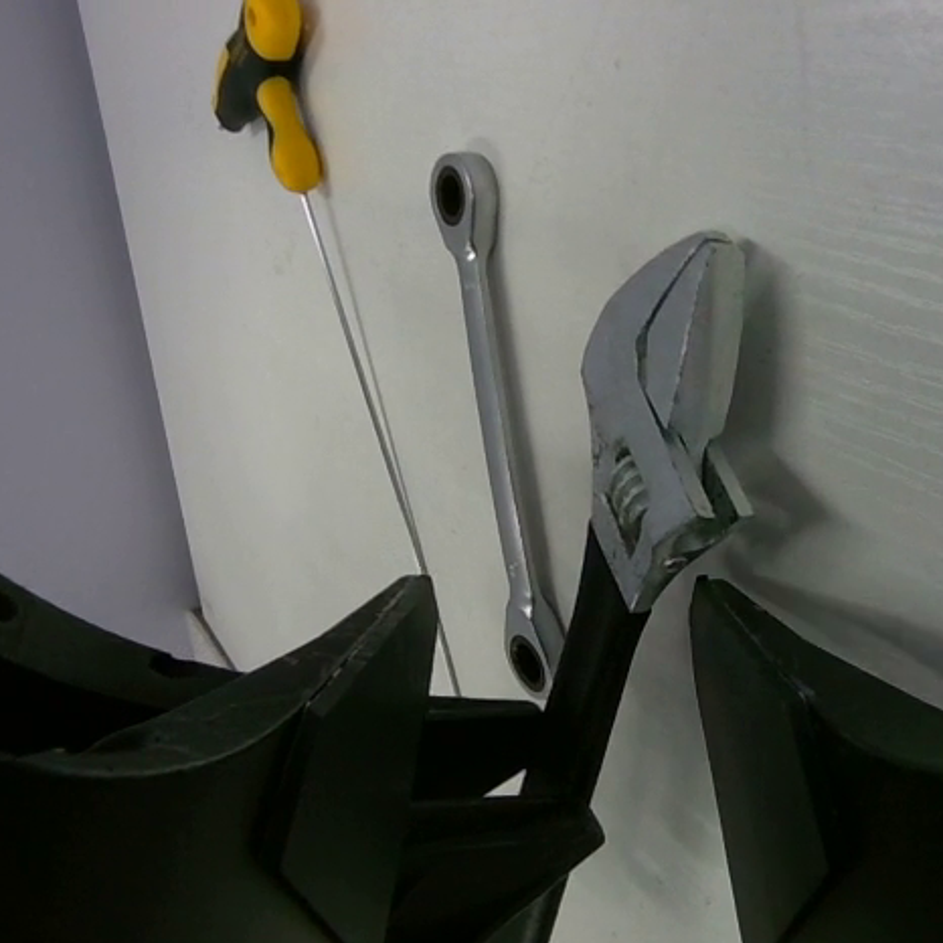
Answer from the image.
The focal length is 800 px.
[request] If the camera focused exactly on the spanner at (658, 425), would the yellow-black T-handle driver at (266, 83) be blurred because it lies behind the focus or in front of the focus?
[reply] Behind the focus.
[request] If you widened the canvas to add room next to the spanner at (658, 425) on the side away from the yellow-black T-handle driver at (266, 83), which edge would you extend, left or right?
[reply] Right.
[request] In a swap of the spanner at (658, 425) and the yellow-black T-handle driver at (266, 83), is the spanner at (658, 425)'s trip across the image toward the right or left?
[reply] Left.
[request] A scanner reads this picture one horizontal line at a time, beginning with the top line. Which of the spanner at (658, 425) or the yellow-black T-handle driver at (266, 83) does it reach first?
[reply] The yellow-black T-handle driver.
